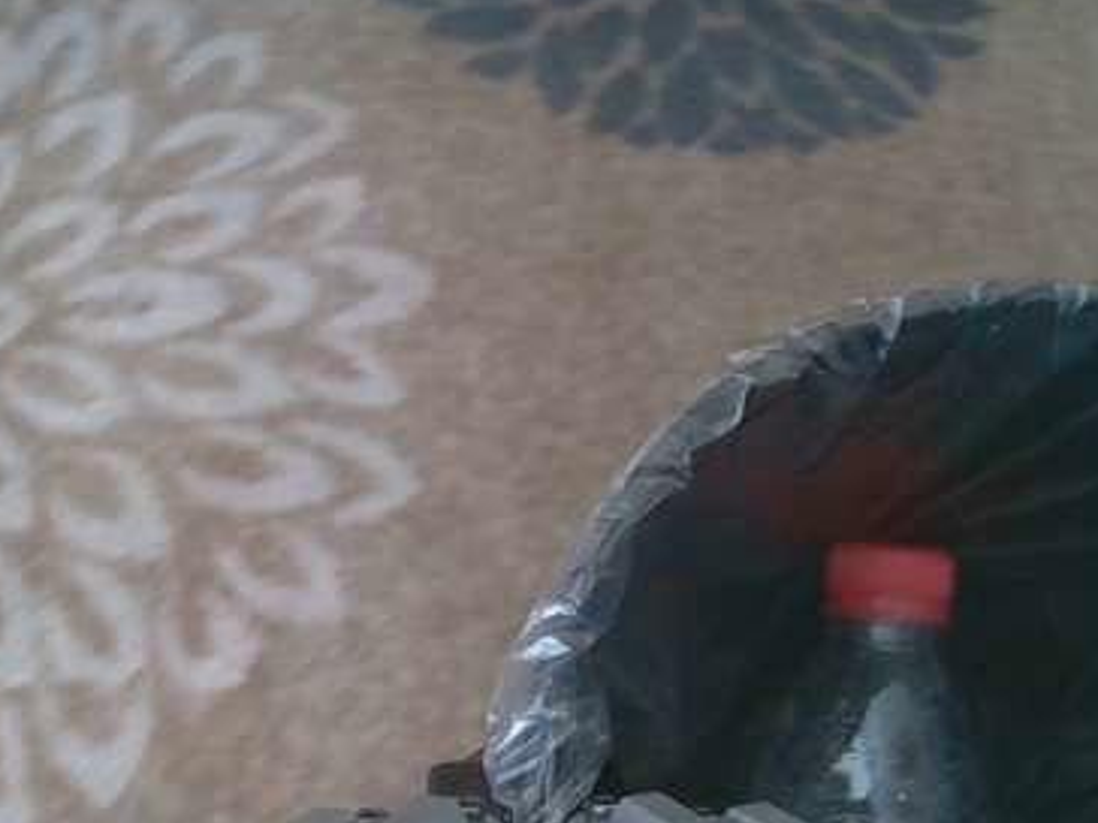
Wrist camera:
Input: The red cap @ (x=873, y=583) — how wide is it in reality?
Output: roughly 1.6 centimetres
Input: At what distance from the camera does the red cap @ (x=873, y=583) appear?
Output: roughly 24.5 centimetres
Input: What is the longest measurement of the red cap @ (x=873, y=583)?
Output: roughly 2.6 centimetres
